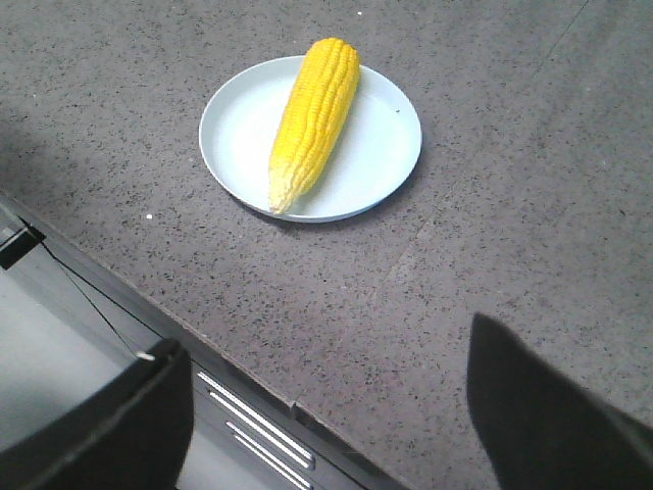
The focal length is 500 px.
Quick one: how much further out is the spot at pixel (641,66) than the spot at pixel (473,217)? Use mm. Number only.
108
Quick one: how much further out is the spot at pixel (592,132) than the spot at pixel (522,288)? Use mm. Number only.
89
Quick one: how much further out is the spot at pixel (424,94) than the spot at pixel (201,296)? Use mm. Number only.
121
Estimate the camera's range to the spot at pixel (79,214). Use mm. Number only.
387
